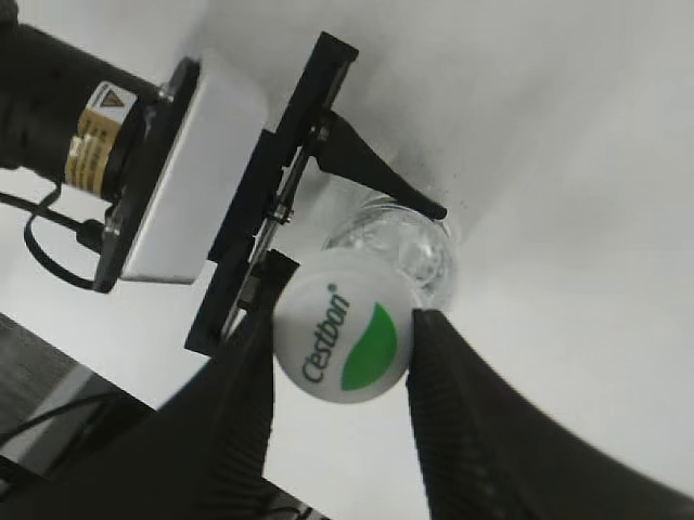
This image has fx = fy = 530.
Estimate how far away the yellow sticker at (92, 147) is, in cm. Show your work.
Real size ~ 4.6 cm
Endpoints: (78, 188), (116, 85)
Apparent size = sqrt((116 - 78)**2 + (188 - 85)**2) = 110 px
Distance = focal length * real size / apparent size = 530 * 4.6 / 110 = 22.2 cm
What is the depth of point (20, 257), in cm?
35.8
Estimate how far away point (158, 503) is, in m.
0.058
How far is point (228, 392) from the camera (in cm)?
8.4
